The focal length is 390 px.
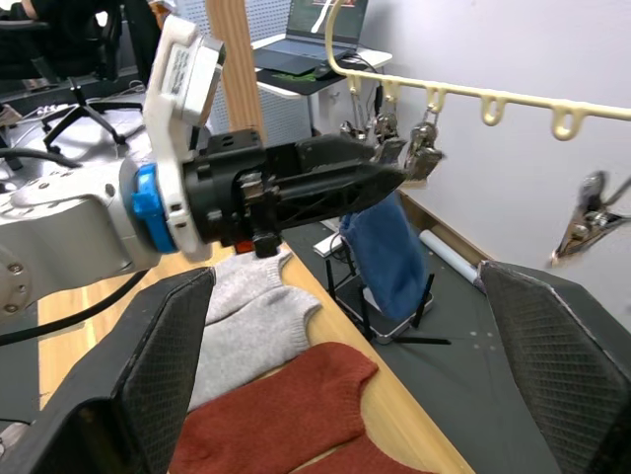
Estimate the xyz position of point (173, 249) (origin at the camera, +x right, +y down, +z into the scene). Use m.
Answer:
(-0.077, 0.008, 0.203)

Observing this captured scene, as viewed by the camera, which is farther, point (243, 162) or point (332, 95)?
point (332, 95)

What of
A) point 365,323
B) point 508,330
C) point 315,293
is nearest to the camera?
point 508,330

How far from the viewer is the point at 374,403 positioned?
34.6 centimetres

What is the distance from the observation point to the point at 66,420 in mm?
54

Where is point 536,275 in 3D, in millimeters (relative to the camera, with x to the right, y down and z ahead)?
(49, 9, 85)

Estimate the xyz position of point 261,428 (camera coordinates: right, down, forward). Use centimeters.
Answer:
(-4.9, 16.8, 33.1)

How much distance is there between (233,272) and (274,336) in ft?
0.369

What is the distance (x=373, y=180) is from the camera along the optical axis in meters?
0.196

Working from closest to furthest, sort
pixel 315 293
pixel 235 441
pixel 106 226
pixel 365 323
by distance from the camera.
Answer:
pixel 106 226
pixel 235 441
pixel 315 293
pixel 365 323

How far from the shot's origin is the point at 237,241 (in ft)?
0.667

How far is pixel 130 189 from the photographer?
0.190 m

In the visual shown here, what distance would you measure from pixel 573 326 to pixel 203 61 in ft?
0.549

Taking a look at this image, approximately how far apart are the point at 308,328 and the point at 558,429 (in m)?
0.350

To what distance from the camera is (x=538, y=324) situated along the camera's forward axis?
7.9cm

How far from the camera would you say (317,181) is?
0.194m

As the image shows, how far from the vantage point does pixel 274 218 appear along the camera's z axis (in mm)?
194

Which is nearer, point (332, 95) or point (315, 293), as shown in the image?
point (315, 293)

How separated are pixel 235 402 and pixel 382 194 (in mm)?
251

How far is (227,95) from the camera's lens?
514 millimetres

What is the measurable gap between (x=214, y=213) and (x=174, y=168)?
0.029 metres

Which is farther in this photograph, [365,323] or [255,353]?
[365,323]

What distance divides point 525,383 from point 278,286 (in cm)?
38.2
